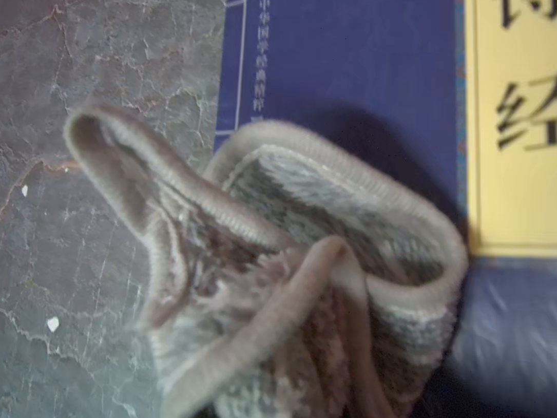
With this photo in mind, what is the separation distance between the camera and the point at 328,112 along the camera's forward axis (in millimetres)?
112

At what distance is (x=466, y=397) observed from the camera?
0.263ft

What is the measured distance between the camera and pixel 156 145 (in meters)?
0.081

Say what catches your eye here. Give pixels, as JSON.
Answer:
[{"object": "crumpled grey cloth", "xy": [293, 263]}]

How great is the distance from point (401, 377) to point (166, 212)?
0.219 ft

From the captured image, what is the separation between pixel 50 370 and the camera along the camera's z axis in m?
0.178

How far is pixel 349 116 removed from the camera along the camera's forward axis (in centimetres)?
10.7

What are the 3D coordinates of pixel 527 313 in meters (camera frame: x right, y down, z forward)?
(0.058, 0.023, 0.075)

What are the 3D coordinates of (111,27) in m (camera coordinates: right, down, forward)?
(-0.090, -0.092, 0.202)

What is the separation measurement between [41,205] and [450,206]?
8.38 inches

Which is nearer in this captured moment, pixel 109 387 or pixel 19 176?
pixel 109 387

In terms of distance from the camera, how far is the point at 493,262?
80mm

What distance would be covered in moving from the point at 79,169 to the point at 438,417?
0.638 ft

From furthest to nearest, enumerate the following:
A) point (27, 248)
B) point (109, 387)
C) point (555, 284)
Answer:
point (27, 248) > point (109, 387) > point (555, 284)

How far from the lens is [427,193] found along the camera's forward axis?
0.296 feet

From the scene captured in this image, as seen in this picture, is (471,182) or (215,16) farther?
(215,16)

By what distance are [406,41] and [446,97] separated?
0.022 m

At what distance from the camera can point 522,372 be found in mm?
74
